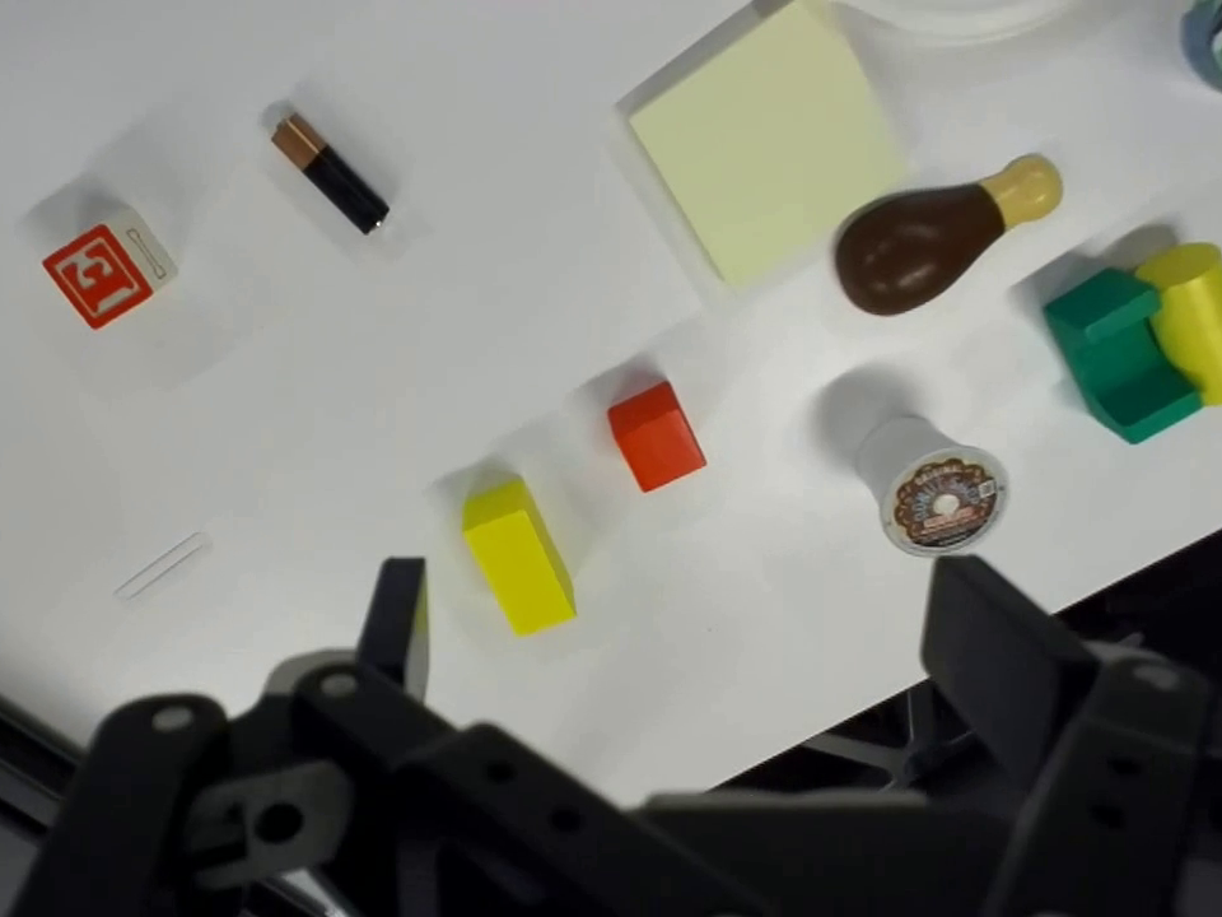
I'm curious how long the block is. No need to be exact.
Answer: 68 mm
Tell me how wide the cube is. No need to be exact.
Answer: 28 mm
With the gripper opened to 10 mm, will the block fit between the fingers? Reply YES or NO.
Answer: NO
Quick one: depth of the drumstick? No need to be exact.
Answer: 351 mm
